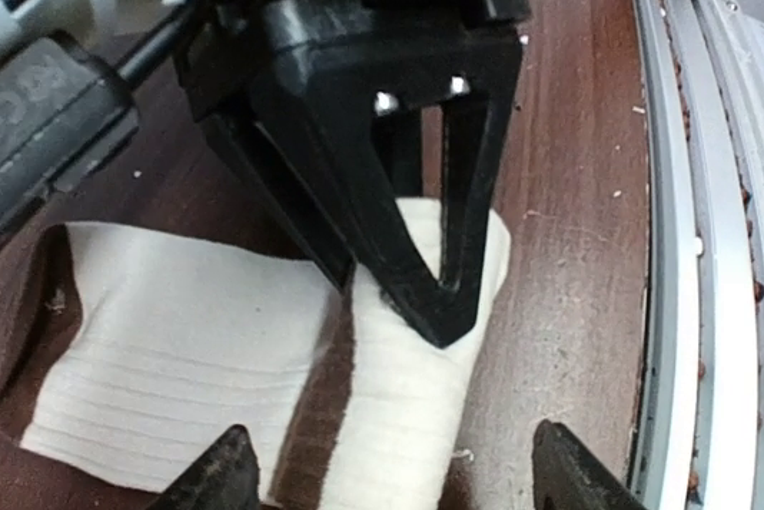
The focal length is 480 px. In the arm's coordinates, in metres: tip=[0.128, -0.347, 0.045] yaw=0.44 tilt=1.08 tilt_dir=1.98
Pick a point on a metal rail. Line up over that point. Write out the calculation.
Metal rail: pixel (721, 275)
Spot straight below the gripper: (394, 450)
Gap right in the picture ≈ 0.130 m
Gap up in the picture ≈ 0.057 m
Picture right, in the arm's axes = (cos(yaw), sin(yaw)) = (cos(0.44), sin(0.44)) = (0.905, 0.426)
Picture up, in the arm's axes = (-sin(yaw), cos(yaw)) = (-0.426, 0.905)
Move = gap right × picture right + gap up × picture up = 0.130 × (0.905, 0.426) + 0.057 × (-0.426, 0.905) = (0.093, 0.107) m
New position = tip + move = (0.128, -0.347) + (0.093, 0.107) = (0.221, -0.240) m
Length of the move = √(0.093² + 0.107²) = 0.142 m
Lined up before the move (within 0.02 m)? 0.142 ≥ 0.02, so no
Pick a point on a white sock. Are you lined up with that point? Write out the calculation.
White sock: pixel (163, 347)
Spot straight below the gripper: (394, 450)
Gap right in the picture ≈ -0.069 m
Gap up in the picture ≈ 0.028 m
Picture right, in the arm's axes = (cos(yaw), sin(yaw)) = (cos(0.44), sin(0.44)) = (0.905, 0.426)
Picture up, in the arm's axes = (-sin(yaw), cos(yaw)) = (-0.426, 0.905)
Move = gap right × picture right + gap up × picture up = -0.069 × (0.905, 0.426) + 0.028 × (-0.426, 0.905) = (-0.074, -0.004) m
New position = tip + move = (0.128, -0.347) + (-0.074, -0.004) = (0.054, -0.351) m
Length of the move = √((-0.074)² + (-0.004)²) = 0.074 m
Lined up (within 0.02 m)? 0.074 ≥ 0.02, so no
